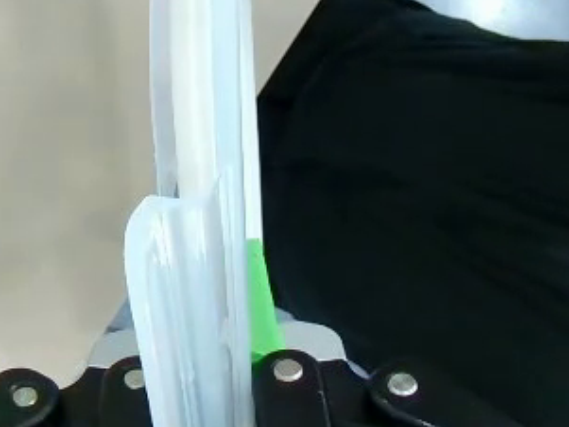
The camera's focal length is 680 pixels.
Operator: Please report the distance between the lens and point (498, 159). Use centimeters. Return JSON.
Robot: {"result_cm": 47}
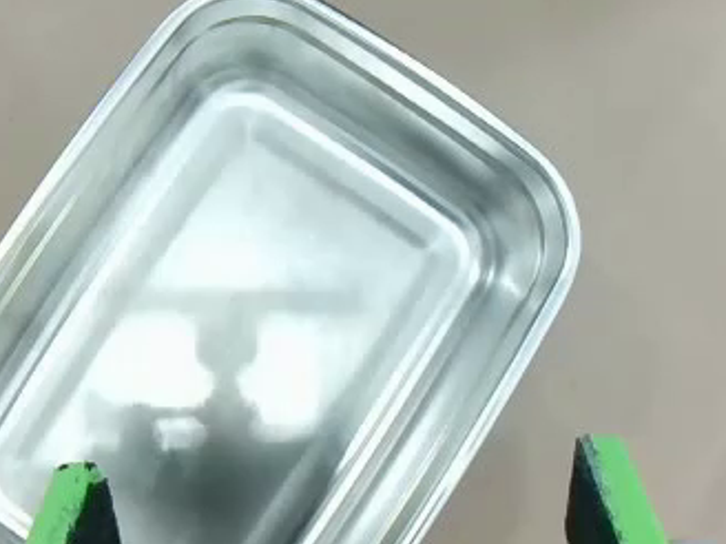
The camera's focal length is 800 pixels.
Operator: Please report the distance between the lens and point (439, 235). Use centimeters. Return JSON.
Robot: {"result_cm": 26}
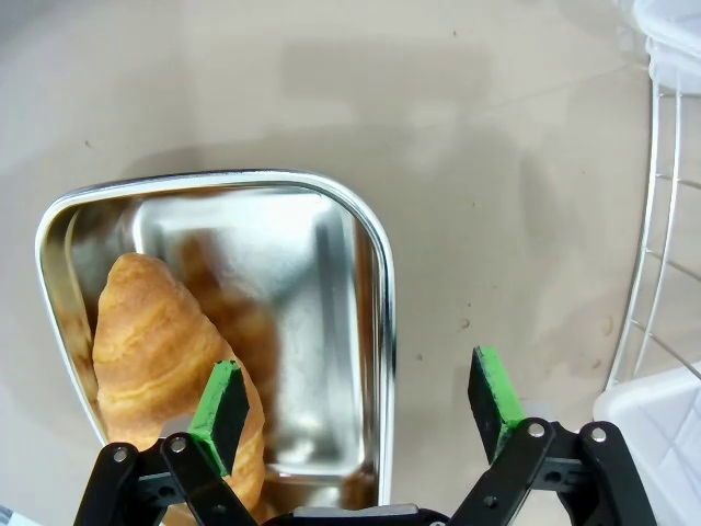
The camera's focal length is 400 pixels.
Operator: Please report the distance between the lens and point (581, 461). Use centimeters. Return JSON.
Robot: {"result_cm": 8}
